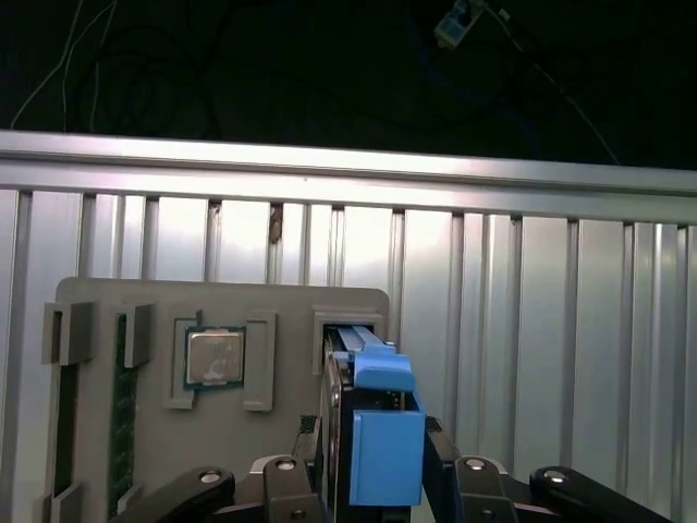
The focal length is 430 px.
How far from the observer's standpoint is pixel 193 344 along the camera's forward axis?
0.256 metres

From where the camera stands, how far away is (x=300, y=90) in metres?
1.103

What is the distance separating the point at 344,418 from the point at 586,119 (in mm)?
1285

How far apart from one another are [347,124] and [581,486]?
3.579 feet

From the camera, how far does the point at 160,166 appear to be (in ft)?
0.914

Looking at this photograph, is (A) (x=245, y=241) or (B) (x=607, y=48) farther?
(B) (x=607, y=48)

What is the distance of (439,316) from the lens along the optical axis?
11.23 inches

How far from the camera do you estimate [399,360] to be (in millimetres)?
126

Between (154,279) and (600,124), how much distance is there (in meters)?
1.250

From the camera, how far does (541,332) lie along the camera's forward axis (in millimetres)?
289

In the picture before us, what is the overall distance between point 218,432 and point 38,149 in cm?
21.2

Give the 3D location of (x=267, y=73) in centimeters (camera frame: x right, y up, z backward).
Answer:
(-20.9, 49.8, -110.1)

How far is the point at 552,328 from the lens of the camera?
0.289 meters

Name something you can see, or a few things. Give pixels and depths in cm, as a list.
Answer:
- disk (384, 440): 11.9 cm
- memory stick (123, 403): 24.9 cm
- processor chip (212, 357): 25.9 cm
- grey holder (283, 326): 26.9 cm

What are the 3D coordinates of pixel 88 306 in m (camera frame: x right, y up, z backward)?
(-0.157, -0.024, -0.258)

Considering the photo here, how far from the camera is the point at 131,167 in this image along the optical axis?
0.909ft

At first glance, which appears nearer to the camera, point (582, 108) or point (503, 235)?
point (503, 235)

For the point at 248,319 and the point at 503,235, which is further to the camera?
the point at 503,235
